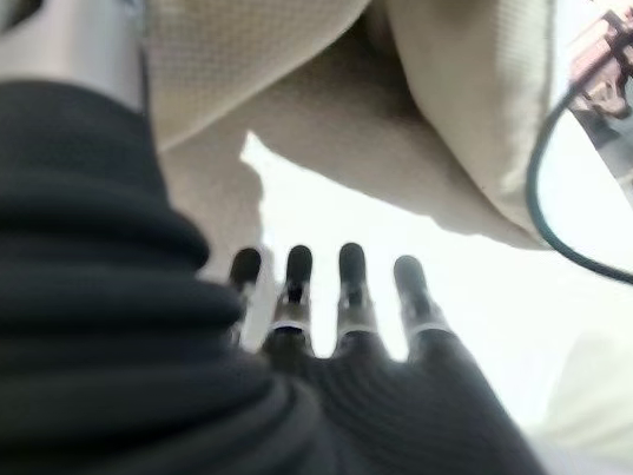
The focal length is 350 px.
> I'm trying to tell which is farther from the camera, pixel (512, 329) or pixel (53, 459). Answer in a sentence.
I'd go with pixel (512, 329).
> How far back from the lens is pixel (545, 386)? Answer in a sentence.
The camera is 41.1 centimeters from pixel (545, 386).
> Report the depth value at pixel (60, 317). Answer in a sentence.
I'd estimate 5.1 centimeters.
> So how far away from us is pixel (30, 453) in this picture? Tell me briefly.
Somewhere near 4.4 centimeters.
